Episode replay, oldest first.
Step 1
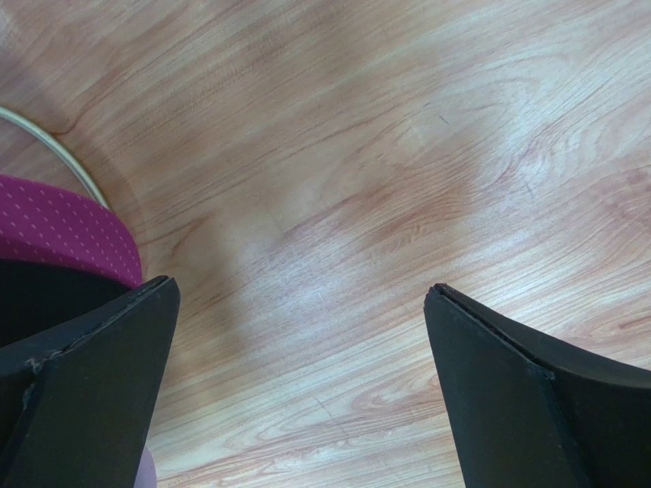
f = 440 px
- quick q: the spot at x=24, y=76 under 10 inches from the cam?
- Yep
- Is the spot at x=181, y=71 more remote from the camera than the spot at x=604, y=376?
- Yep
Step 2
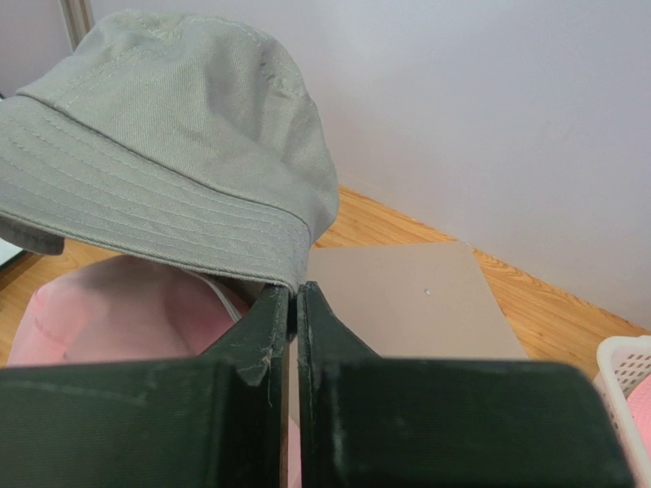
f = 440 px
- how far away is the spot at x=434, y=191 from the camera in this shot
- 24.7 inches
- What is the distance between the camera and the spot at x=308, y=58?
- 22.4 inches
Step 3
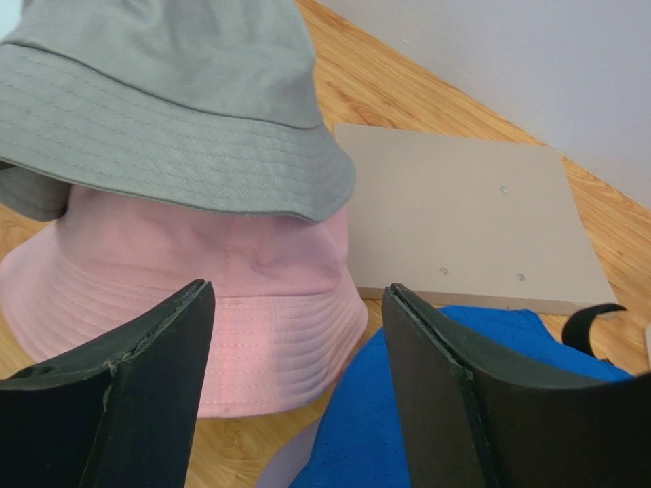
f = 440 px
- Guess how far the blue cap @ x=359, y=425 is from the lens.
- 8.1 inches
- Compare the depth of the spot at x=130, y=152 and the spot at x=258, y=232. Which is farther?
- The spot at x=258, y=232
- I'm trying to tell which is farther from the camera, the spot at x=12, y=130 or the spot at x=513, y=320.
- The spot at x=513, y=320
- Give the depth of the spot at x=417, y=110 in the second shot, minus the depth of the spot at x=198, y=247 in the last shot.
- 13.0 inches
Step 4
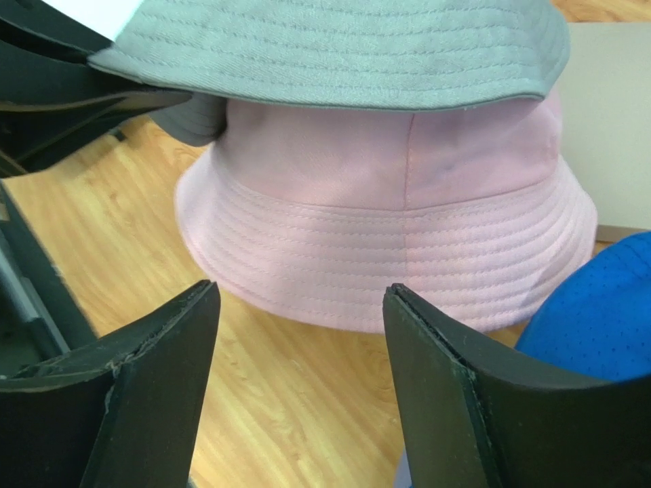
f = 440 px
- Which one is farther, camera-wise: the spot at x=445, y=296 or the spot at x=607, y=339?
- The spot at x=445, y=296
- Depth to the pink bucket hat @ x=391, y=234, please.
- 8.1 inches
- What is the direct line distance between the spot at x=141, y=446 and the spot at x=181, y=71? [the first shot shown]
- 5.2 inches
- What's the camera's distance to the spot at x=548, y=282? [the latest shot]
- 8.0 inches
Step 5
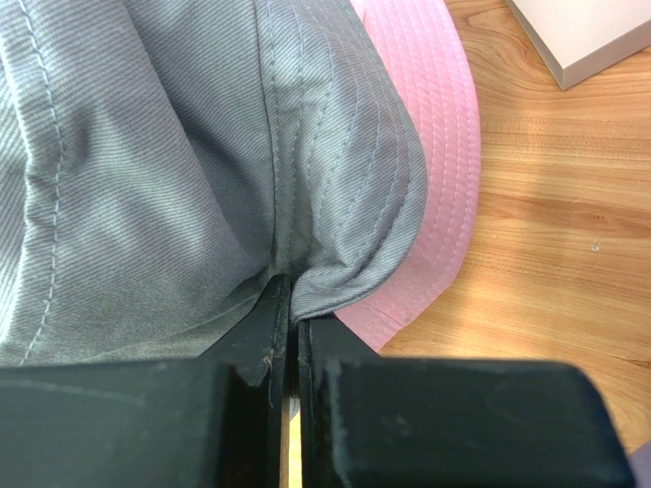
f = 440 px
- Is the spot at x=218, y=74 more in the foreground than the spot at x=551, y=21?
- Yep
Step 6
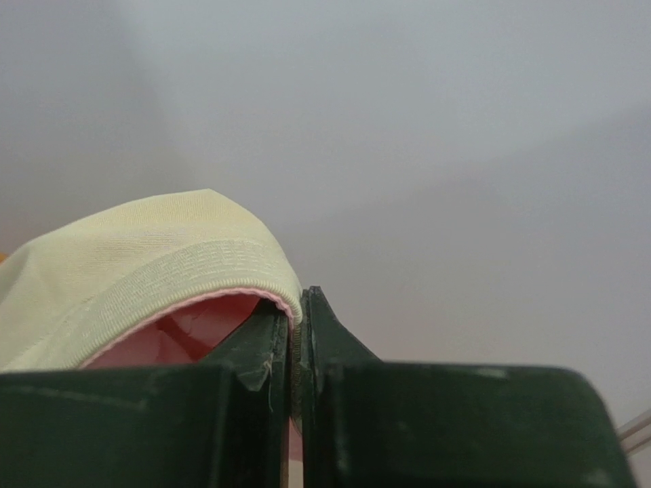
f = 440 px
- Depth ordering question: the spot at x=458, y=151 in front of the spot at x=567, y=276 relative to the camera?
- Yep
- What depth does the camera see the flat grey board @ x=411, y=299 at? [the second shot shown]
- 22.6 inches
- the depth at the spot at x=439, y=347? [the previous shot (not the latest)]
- 10.0 inches
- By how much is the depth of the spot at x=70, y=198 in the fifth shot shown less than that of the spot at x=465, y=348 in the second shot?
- 17.9 inches
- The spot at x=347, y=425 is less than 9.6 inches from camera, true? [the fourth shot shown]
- Nope
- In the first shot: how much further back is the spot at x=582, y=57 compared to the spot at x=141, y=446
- 1.1 inches
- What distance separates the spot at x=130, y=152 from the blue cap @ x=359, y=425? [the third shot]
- 6.2 inches
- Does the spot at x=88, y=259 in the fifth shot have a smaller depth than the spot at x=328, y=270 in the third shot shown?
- Yep
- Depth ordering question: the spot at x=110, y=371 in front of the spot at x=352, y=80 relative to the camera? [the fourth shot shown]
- Yep
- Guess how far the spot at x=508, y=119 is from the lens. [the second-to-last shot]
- 9.9 inches
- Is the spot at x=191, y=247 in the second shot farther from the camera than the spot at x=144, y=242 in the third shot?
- Nope
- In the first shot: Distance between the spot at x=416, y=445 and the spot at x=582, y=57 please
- 6.9 inches
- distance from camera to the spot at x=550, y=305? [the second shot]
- 24.6 inches
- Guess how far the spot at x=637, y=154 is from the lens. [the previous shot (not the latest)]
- 8.9 inches
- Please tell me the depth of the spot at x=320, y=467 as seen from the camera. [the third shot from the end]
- 12.7 inches
